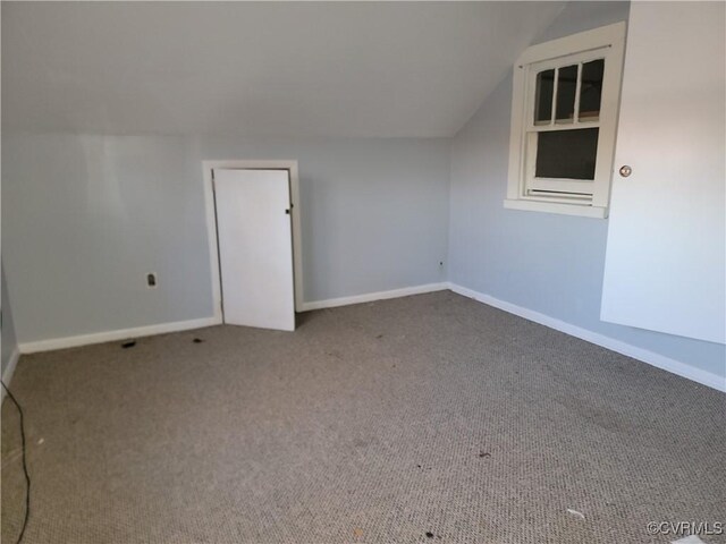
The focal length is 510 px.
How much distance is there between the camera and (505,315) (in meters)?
3.83

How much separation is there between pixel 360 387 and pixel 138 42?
2.09m

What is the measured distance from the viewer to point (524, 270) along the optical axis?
3727 mm

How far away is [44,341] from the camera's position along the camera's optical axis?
3258 millimetres

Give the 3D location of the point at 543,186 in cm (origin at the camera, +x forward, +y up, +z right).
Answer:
(356, 60, 127)

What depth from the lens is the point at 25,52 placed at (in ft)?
7.95

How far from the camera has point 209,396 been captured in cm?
264

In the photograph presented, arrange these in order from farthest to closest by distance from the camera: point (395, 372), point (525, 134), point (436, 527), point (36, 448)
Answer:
point (525, 134) → point (395, 372) → point (36, 448) → point (436, 527)

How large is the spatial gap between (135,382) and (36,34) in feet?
5.85

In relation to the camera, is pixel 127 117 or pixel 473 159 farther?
pixel 473 159

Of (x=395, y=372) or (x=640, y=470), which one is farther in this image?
(x=395, y=372)

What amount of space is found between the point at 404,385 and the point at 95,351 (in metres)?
1.99

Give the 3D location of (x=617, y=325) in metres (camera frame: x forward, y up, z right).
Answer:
(3.11, -0.33, 1.56)

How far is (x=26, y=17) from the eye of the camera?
2.23 metres

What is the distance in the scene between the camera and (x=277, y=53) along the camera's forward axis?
2852 millimetres

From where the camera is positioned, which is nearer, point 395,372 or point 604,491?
point 604,491

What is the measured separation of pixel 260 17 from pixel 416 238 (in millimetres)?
2243

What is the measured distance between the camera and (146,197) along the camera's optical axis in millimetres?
3346

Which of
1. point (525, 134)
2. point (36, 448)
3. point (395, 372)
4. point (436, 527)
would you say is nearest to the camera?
point (436, 527)

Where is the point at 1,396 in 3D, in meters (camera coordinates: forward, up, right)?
(2.57, -0.63, -1.83)

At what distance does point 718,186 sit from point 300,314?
274 cm

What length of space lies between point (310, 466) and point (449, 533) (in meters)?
0.62

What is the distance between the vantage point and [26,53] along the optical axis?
243 centimetres
